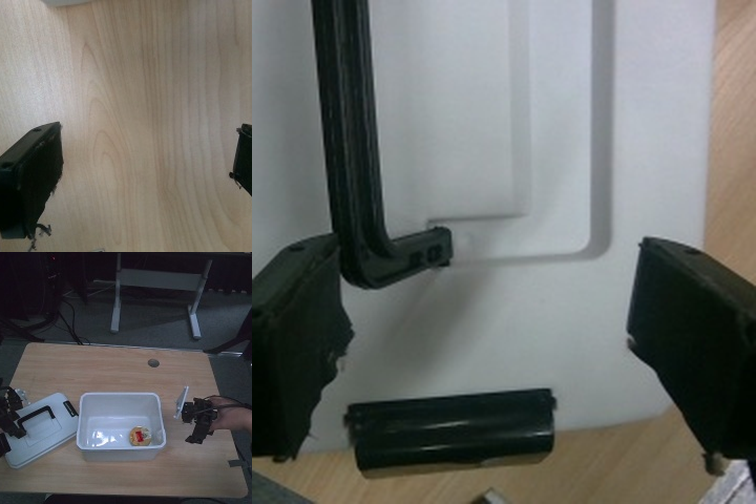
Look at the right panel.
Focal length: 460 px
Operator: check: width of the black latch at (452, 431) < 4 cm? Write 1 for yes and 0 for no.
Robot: 1
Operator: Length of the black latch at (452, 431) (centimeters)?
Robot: 6.8 cm
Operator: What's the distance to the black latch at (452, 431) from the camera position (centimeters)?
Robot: 15.0 cm
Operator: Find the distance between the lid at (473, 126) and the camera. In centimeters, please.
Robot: 14.3 cm
